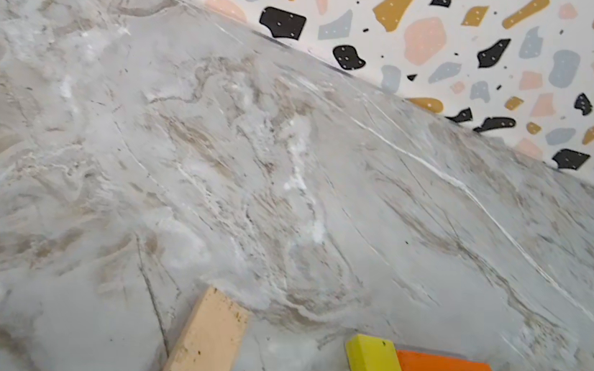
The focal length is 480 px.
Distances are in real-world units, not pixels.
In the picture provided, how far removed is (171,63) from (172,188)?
13.1cm

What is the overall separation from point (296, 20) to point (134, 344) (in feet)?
1.374

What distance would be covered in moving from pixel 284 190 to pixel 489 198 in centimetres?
29.0

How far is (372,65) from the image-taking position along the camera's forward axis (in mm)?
637

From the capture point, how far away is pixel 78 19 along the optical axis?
0.366 m

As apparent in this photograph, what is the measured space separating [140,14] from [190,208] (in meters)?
0.200

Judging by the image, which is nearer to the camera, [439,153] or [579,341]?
[579,341]

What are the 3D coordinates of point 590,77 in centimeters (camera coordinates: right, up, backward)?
(35.3, 13.3, -71.2)

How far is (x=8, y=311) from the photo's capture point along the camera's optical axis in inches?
8.53

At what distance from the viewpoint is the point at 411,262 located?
44.4cm

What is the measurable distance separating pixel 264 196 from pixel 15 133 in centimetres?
18.8

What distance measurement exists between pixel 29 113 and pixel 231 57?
224 mm

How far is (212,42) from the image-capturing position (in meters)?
0.463

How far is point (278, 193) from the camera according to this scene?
0.394 m

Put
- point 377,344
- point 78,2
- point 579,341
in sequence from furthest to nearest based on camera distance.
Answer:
point 579,341 → point 78,2 → point 377,344

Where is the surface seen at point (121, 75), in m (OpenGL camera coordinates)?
(-0.139, 0.081, -0.359)

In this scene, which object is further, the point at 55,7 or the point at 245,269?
the point at 55,7

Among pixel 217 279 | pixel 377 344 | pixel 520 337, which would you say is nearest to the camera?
pixel 217 279

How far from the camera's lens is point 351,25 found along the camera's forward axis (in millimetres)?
588

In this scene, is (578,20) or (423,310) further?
(578,20)

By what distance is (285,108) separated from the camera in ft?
1.542

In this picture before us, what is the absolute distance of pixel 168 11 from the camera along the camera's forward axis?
449mm

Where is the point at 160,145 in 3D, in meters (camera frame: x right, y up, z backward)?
(-0.101, 0.027, -0.343)
